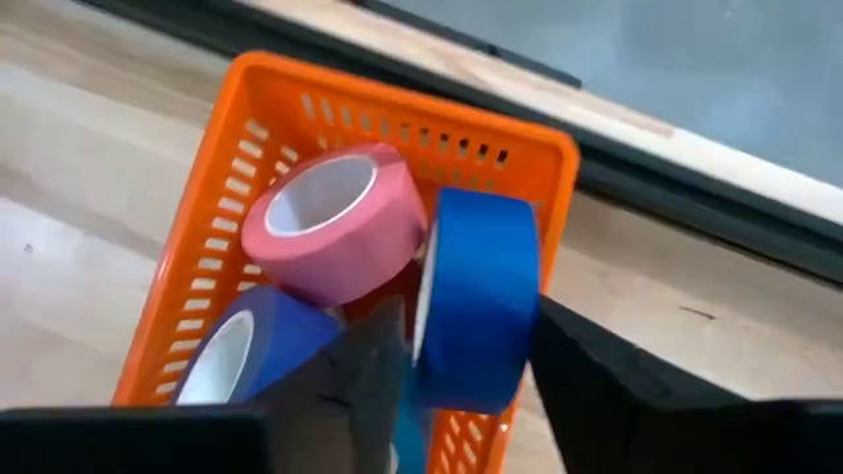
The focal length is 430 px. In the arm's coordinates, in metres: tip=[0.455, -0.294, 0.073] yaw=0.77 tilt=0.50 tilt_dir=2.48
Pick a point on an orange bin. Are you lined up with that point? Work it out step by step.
Orange bin: at (297, 109)
Going straight down, the gripper lands at: (470, 310)
Offset right in the image ≈ -0.059 m
Offset up in the image ≈ 0.067 m
Image right, in the arm's axes = (cos(yaw), sin(yaw)) = (cos(0.77), sin(0.77)) = (0.718, 0.696)
Image up, in the arm's axes = (-sin(yaw), cos(yaw)) = (-0.696, 0.718)
Move = offset right × image right + offset up × image up = -0.059 × (0.718, 0.696) + 0.067 × (-0.696, 0.718) = (-0.089, 0.007) m
New position = tip + move = (0.455, -0.294) + (-0.089, 0.007) = (0.366, -0.287) m
Length of the move = √((-0.089)² + 0.007²) = 0.089 m
Lined up (within 0.02 m)? 0.089 ≥ 0.02, so no
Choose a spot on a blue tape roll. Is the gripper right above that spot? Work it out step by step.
Blue tape roll: at (478, 294)
Going straight down, the gripper lands at: (470, 310)
Offset right in the image ≈ 0.001 m
Offset up in the image ≈ 0.004 m
Image right, in the arm's axes = (cos(yaw), sin(yaw)) = (cos(0.77), sin(0.77)) = (0.718, 0.696)
Image up, in the arm's axes = (-sin(yaw), cos(yaw)) = (-0.696, 0.718)
Move = offset right × image right + offset up × image up = 0.001 × (0.718, 0.696) + 0.004 × (-0.696, 0.718) = (-0.002, 0.004) m
New position = tip + move = (0.455, -0.294) + (-0.002, 0.004) = (0.453, -0.290) m
Length of the move = √((-0.002)² + 0.004²) = 0.004 m
Lined up (within 0.02 m)? 0.004 < 0.02, so yes
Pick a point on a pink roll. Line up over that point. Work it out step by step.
Pink roll: at (335, 228)
Going straight down, the gripper lands at: (470, 310)
Offset right in the image ≈ -0.040 m
Offset up in the image ≈ 0.023 m
Image right, in the arm's axes = (cos(yaw), sin(yaw)) = (cos(0.77), sin(0.77)) = (0.718, 0.696)
Image up, in the arm's axes = (-sin(yaw), cos(yaw)) = (-0.696, 0.718)
Move = offset right × image right + offset up × image up = -0.040 × (0.718, 0.696) + 0.023 × (-0.696, 0.718) = (-0.045, -0.011) m
New position = tip + move = (0.455, -0.294) + (-0.045, -0.011) = (0.410, -0.305) m
Length of the move = √((-0.045)² + (-0.011)²) = 0.046 m
Lined up before moving (within 0.02 m)? 0.046 ≥ 0.02, so no
